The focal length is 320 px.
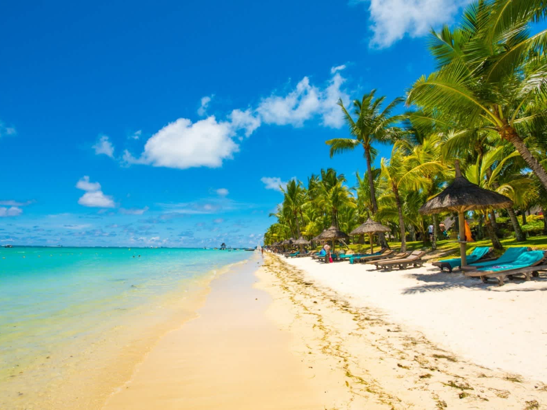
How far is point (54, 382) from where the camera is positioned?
142 inches

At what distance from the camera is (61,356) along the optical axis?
4.50m

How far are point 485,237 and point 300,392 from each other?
26.5 m

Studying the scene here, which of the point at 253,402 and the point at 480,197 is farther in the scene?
the point at 480,197

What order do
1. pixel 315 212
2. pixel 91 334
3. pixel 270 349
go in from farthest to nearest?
1. pixel 315 212
2. pixel 91 334
3. pixel 270 349

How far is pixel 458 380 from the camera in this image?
3.28 m

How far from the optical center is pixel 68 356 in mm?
4502

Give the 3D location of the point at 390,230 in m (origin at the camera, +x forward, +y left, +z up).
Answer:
(19.59, -6.87, -1.52)

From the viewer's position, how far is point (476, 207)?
9851 millimetres

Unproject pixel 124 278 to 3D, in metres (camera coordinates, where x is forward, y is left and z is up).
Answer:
(16.61, 8.22, -4.05)

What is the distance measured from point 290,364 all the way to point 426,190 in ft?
48.6

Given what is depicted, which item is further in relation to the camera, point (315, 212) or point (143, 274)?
point (315, 212)

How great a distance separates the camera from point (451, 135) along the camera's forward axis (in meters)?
14.0

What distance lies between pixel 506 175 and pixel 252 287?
11.4 metres

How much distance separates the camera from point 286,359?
422cm

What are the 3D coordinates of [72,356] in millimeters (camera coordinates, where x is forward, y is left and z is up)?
(4486, 3032, -2291)

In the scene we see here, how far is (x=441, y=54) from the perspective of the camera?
9.76 m

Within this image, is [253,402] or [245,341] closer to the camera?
[253,402]

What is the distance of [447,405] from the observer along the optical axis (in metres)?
2.84

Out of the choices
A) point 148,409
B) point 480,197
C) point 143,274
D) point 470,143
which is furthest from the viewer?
point 143,274

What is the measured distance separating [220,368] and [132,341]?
2209mm

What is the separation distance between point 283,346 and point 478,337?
2.59 m

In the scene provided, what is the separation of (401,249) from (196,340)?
580 inches
